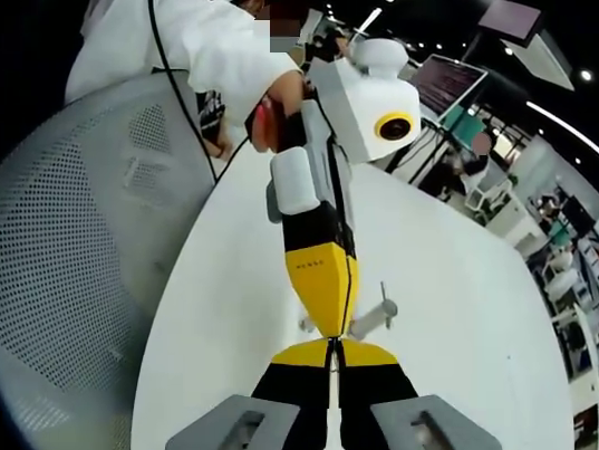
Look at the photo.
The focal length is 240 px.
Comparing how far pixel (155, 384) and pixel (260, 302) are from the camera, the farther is pixel (260, 302).
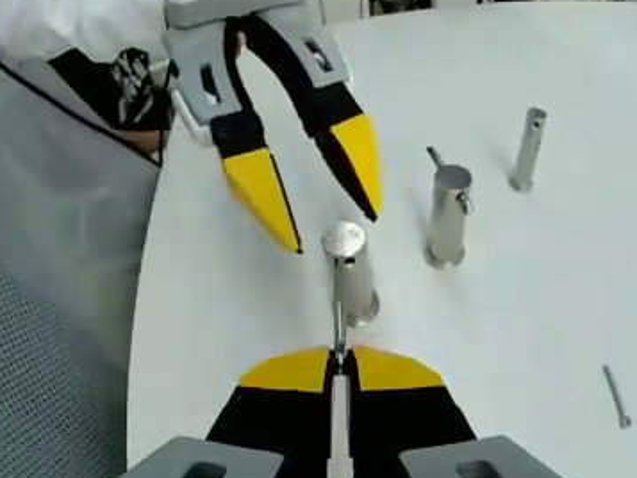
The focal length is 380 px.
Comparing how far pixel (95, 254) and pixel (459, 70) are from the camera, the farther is pixel (459, 70).
